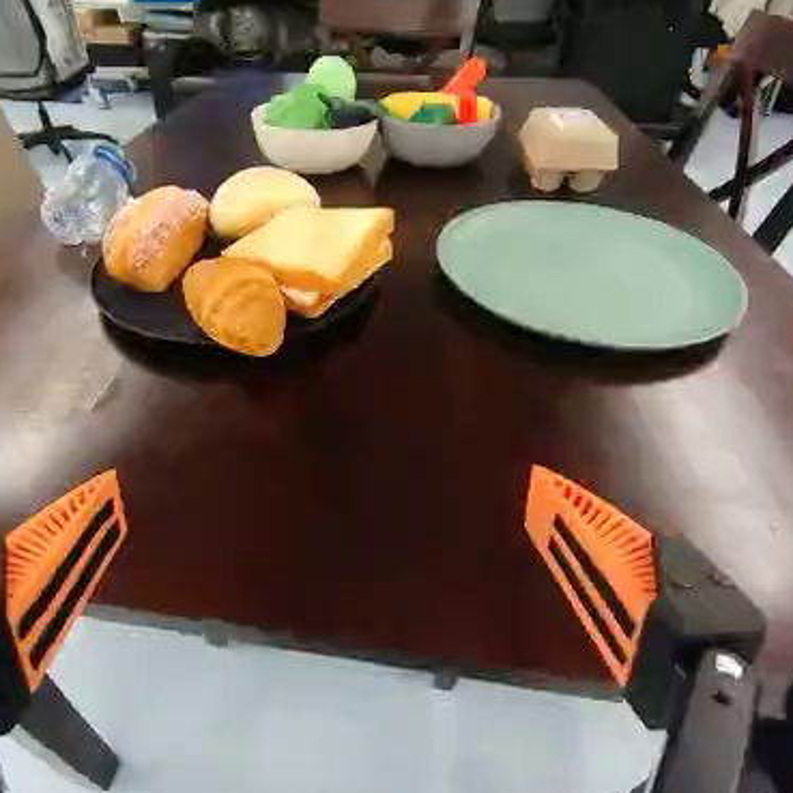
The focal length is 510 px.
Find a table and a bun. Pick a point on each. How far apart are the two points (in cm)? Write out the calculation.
Table: pixel (347, 538), depth ~ 26.3 cm
Bun: pixel (258, 198), depth ~ 49.1 cm
Gap across the image ~ 25.9 cm
Depth gap = 49.1 - 26.3 = 22.8 cm
Straight-line distance = sqrt(gap across the image**2 + depth gap**2) = sqrt(25.9**2 + 22.8**2) = 34.5 cm
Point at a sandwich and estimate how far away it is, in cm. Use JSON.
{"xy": [316, 252], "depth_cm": 40.8}
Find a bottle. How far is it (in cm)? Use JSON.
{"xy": [89, 194], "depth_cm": 49.3}
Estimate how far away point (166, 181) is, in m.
0.639
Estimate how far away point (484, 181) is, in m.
0.647
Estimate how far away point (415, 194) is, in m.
0.616
